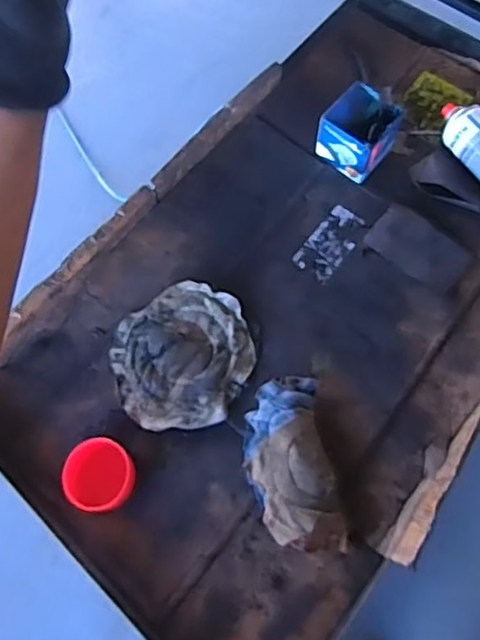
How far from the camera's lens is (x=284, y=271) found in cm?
75.8

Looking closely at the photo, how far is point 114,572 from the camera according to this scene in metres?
0.674

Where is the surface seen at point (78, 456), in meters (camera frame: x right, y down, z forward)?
(-0.164, 0.133, 0.663)

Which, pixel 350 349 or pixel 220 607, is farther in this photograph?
pixel 350 349

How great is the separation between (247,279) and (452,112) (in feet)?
1.113

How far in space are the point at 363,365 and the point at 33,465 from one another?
1.227 ft

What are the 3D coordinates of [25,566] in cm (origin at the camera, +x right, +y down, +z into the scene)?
(-45.0, 50.0, 141.3)

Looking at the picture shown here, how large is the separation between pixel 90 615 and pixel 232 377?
88.0cm

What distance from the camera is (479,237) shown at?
749 millimetres

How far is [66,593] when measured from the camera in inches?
54.73

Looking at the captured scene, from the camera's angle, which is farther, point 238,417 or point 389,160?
point 389,160

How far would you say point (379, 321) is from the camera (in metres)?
0.733

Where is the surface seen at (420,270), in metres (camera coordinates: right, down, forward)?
(0.219, -0.063, 0.752)

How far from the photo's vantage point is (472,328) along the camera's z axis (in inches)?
28.44

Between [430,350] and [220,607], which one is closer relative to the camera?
[220,607]

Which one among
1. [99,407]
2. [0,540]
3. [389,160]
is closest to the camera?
[99,407]

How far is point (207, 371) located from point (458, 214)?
1.191 feet

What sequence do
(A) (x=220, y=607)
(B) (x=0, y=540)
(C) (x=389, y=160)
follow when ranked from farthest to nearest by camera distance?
1. (B) (x=0, y=540)
2. (C) (x=389, y=160)
3. (A) (x=220, y=607)

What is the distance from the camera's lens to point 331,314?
0.739 m

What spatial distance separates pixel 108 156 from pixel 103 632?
50.44 inches

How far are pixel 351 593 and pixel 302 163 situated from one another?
482mm

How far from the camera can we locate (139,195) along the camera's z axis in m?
0.735

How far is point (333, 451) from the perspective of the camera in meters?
0.687
